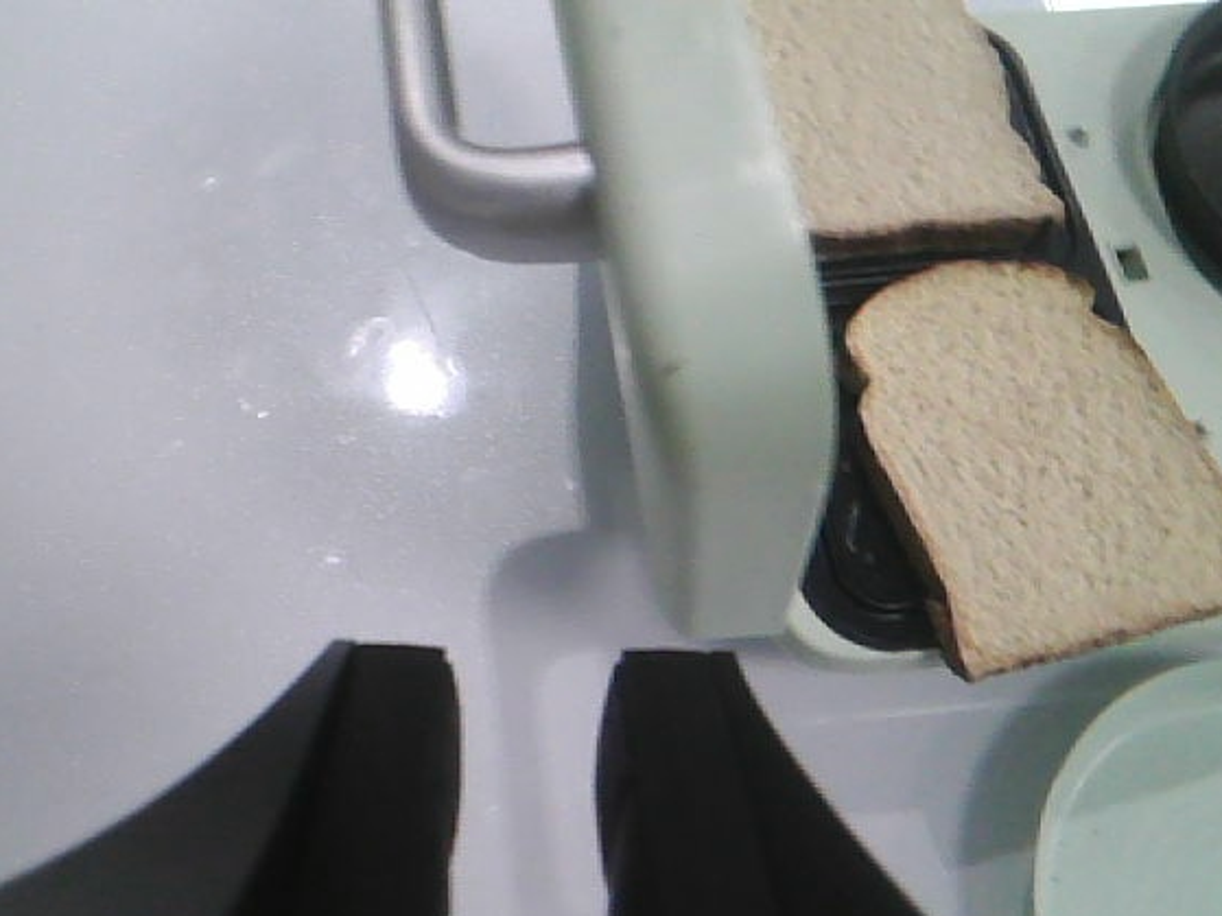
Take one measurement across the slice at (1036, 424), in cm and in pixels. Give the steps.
Real size: about 13.9 cm
Opposite edges: (978, 263), (1114, 640)
Size in pixels = sqrt((1114 - 978)^2 + (640 - 263)^2) = 401 px
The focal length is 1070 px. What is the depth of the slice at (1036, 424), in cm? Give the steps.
Distance = focal length * real size / size in pixels = 1070 * 13.9 / 401 = 37.1 cm
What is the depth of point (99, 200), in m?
0.475
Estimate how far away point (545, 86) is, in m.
0.506
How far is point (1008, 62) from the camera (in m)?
0.439
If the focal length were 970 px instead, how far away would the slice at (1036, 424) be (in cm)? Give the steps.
Distance = focal length * real size / size in pixels = 970 * 13.9 / 401 = 33.6 cm
